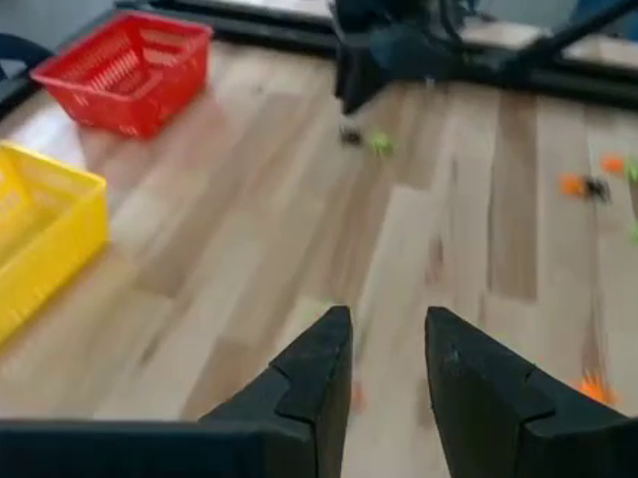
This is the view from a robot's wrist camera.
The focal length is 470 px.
(1) Give the 3D distance separating the point at (363, 233) and the point at (300, 143).
Solution: ~137 mm.
(2) Tell me how far into the scene the point at (363, 233) sits, measured from the camera.
Solution: ~397 mm.
(3) What's the distance to the point at (300, 324) from the camera position?
Solution: ~339 mm.
(4) Length of the straight line joining the point at (259, 137) and the point at (300, 324)?
Solution: ~228 mm.
(5) distance camera the point at (198, 264)
Solution: ~378 mm.
(6) Not the pixel distance, the real one: how far is the point at (601, 16) from the point at (198, 264)?
Solution: ~468 mm.
